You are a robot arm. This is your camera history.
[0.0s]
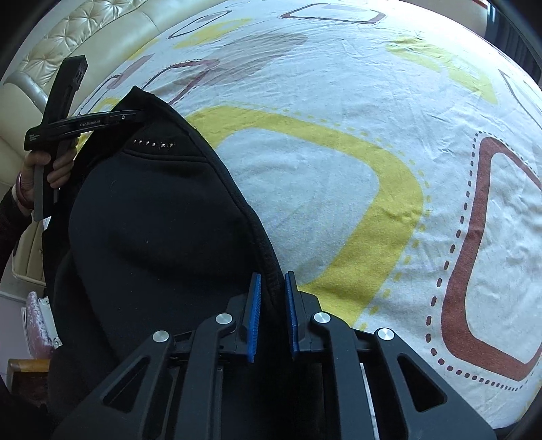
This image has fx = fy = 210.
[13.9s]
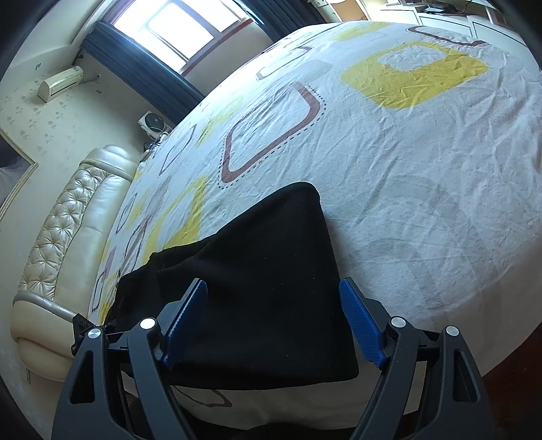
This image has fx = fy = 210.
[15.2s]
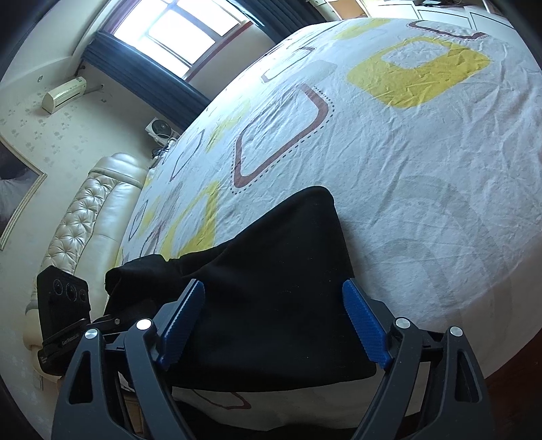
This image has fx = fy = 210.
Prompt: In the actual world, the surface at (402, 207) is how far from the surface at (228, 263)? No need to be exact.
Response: 154 mm.

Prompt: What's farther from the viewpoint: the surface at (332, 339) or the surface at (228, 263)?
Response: The surface at (228, 263).

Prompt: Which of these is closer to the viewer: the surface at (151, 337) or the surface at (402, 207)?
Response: The surface at (151, 337).

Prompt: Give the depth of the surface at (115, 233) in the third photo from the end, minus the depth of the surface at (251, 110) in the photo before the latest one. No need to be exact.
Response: -295 mm.

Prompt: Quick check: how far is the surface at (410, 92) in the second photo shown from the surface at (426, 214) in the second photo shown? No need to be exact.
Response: 174 mm.

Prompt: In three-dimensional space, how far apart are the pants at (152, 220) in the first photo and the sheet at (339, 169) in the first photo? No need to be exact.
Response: 142 mm.

